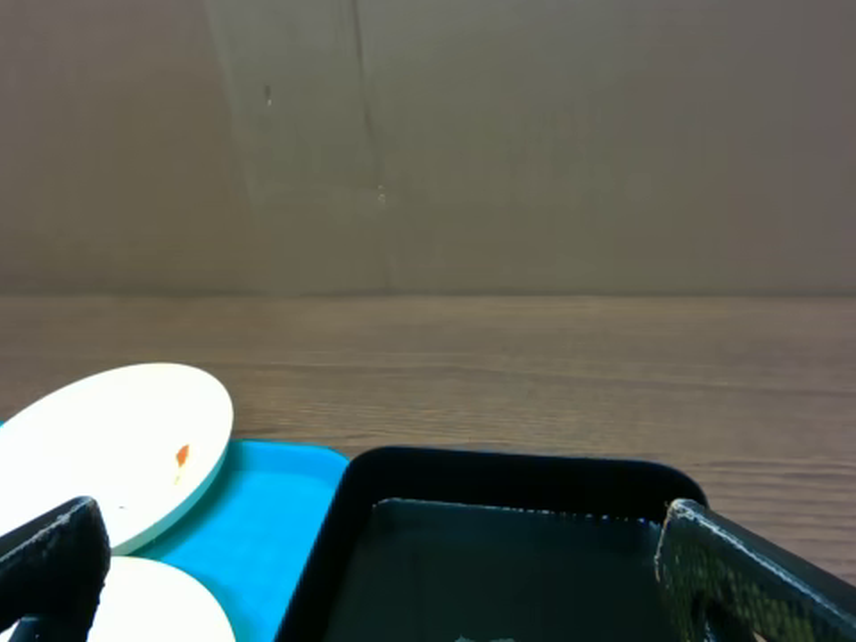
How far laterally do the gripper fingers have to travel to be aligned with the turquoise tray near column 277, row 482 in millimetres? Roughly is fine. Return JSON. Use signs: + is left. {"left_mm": 70}
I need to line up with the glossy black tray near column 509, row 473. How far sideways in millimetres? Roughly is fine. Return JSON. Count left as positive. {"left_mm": -71}
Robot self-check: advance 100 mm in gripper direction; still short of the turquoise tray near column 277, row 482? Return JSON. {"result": true}
